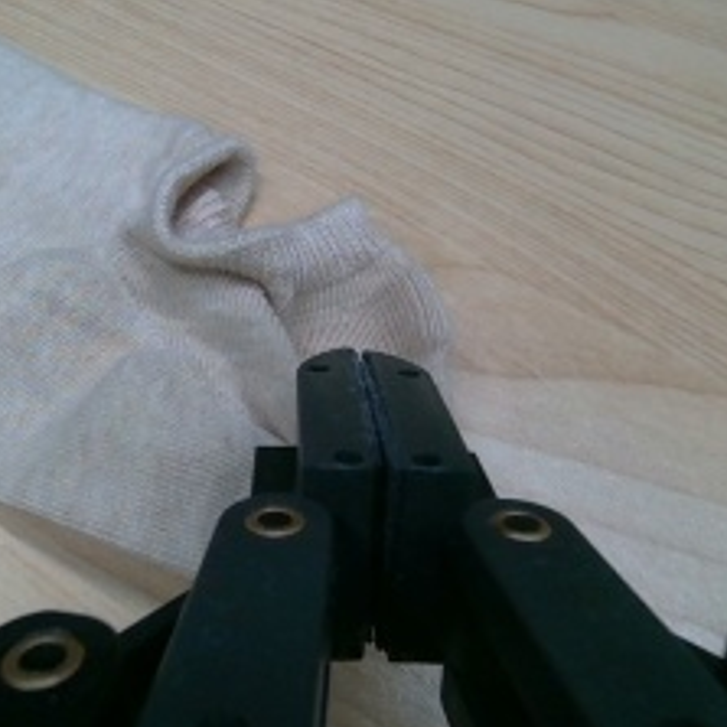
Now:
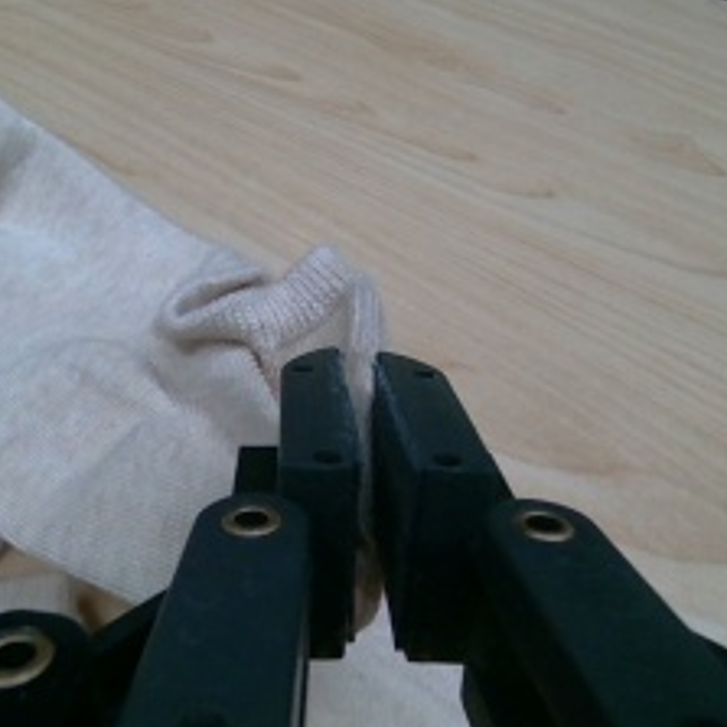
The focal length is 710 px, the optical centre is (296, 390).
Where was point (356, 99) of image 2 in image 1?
out of view
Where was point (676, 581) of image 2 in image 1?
[505, 408]
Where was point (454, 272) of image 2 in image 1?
[240, 39]
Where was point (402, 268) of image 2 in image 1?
[168, 40]
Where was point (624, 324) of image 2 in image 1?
[464, 85]
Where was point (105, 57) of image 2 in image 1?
out of view
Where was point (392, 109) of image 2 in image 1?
out of view
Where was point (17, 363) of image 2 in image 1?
moved
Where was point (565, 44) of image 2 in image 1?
out of view
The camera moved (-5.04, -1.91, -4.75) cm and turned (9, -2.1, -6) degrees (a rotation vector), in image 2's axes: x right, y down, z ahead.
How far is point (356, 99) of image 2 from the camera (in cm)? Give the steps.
Same point in image 1: out of view, so can't triangulate
Depth ~ 28.8 cm
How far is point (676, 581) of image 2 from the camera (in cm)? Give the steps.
Same point in image 1: (505, 408)
Lens distortion: small
With the camera's turn undone = (505, 408) rotated by (-9, 2.1, 6) degrees = (529, 546)
Shift in x = 529 - 676 = -147 px
Pixels from centre = 529 - 296 = 233 px
Depth = (focal length * move right - pixels from centre * move ahead) / shift = (710 * (-5.04) - 233 * (-4.75)) / (-147) = (-3578.4 - (-1106.75)) / (-147) = -2471.65 / (-147) = 16.8 cm
